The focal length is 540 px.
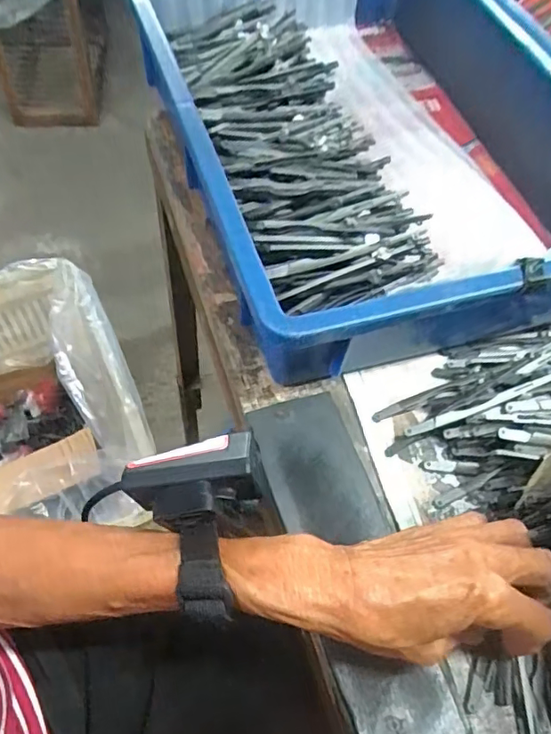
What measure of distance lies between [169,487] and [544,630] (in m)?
0.188

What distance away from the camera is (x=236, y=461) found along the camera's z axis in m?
0.260

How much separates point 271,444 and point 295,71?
0.924 ft

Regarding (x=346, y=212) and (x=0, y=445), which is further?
(x=0, y=445)

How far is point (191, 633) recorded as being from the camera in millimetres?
334

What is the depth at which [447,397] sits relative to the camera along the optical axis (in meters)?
0.375

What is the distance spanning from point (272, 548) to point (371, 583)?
0.164 ft

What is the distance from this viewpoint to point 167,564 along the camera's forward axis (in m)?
0.242

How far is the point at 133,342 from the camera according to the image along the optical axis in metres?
1.210

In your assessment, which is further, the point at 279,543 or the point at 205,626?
the point at 205,626

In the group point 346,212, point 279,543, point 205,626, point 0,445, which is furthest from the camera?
point 0,445

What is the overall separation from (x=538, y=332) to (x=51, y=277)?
2.185 feet

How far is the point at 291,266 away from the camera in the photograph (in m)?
0.368

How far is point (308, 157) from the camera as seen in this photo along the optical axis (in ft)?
1.374

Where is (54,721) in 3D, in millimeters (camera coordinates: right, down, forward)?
(-143, 231, 289)

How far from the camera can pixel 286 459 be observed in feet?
1.112

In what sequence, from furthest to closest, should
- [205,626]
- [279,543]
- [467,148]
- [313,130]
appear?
[467,148], [313,130], [205,626], [279,543]

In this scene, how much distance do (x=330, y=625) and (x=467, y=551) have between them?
0.072 metres

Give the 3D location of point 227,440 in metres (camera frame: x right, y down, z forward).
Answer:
(-0.027, 0.044, 0.272)

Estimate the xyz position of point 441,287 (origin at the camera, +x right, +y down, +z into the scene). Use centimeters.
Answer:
(9.1, -3.4, 34.2)

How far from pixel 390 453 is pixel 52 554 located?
218 mm

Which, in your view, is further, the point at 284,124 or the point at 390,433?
the point at 284,124

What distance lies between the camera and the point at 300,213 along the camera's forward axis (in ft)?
1.288
